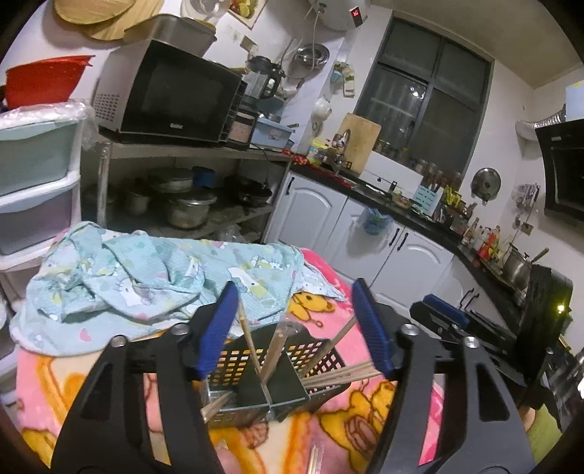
How far away from the viewer does the spot at pixel <424, 64> sit, in feet? Roughly is fine.
=> 5
Compare the depth of the spot at pixel <350, 135> and the spot at pixel <155, 148>; which is closer to the camera?
=> spot at pixel <155, 148>
Which of the spot at pixel <148, 280> or the spot at pixel <304, 218> is the shorter distance from the camera?
=> spot at pixel <148, 280>
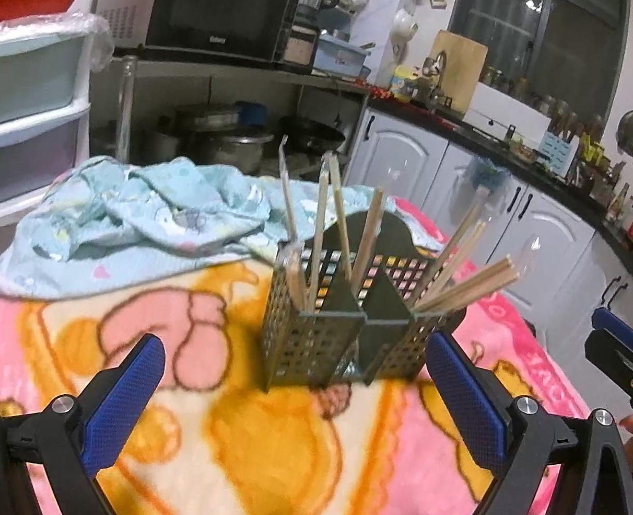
How far away from the viewer does the spot at pixel <292, 88> sit, in feet? Roughly is fine.
=> 5
Compare the depth of the spot at pixel <399, 0> and the spot at pixel <44, 248>; which is closer to the camera?
=> spot at pixel <44, 248>
Which of the spot at pixel <242, 271> or the spot at pixel <191, 133> is the shorter distance from the camera?
=> spot at pixel <242, 271>
